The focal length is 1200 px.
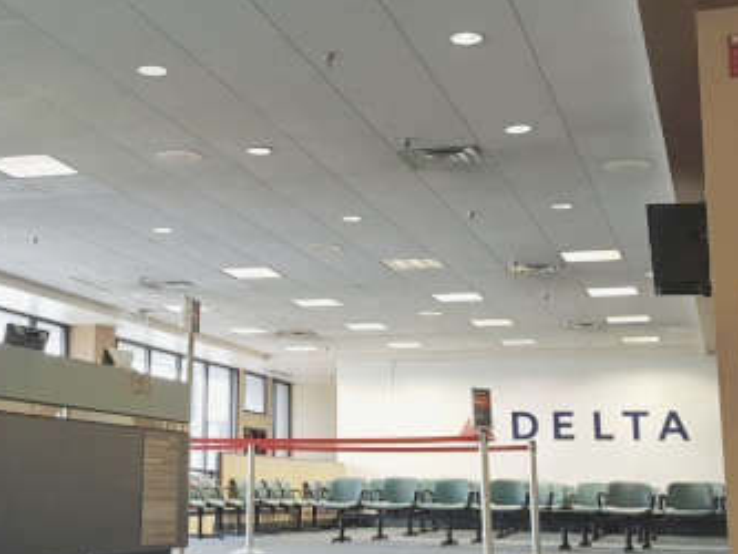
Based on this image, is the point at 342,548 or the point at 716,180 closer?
the point at 716,180

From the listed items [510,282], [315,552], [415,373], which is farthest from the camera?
[415,373]

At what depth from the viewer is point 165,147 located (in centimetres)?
978

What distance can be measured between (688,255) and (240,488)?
11.1 m

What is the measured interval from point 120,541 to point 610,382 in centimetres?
1681

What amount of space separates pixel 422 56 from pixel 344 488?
31.4ft

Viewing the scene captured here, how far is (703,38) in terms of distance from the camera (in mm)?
6266

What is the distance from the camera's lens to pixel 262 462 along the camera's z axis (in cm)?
2029

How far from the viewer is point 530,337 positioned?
21.3 meters

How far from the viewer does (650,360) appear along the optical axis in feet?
75.1

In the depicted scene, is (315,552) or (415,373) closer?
(315,552)

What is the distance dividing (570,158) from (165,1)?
14.7ft

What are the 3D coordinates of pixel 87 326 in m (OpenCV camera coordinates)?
(-4.69, 0.83, 19.77)

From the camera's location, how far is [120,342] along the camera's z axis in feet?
69.2

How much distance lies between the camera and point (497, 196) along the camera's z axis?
1141cm

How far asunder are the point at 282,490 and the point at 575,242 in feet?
21.8

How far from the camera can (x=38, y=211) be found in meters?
12.1

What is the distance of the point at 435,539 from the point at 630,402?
7835 mm

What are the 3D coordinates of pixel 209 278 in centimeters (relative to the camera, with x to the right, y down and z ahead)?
(-211, 1, 1574)

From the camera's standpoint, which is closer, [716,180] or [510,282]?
[716,180]

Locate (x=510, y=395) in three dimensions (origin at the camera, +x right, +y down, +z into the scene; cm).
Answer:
(270, 227, 2339)

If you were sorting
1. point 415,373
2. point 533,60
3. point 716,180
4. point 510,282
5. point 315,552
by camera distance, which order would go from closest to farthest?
point 716,180
point 533,60
point 315,552
point 510,282
point 415,373

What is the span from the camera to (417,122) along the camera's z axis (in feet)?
30.1
